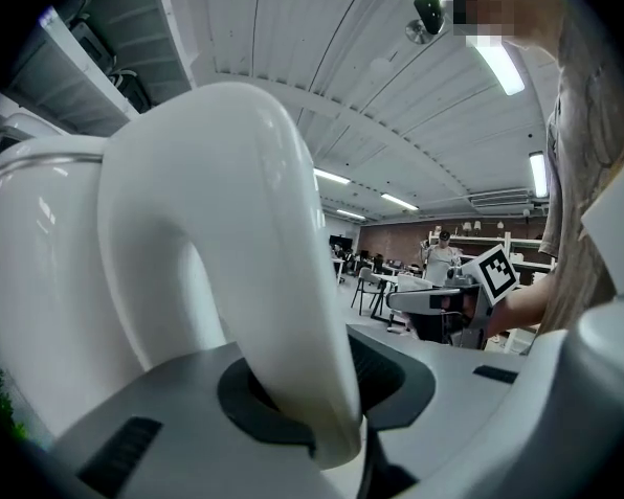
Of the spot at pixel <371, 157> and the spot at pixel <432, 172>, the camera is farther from the spot at pixel <371, 157>.
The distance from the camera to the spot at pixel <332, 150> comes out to 2.8 m.
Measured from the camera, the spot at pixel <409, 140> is 1.9 m away.
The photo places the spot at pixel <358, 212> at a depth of 4.4 m.
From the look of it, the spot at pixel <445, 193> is 3.0 m from the camera.
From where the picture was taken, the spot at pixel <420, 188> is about 3.3 m away.
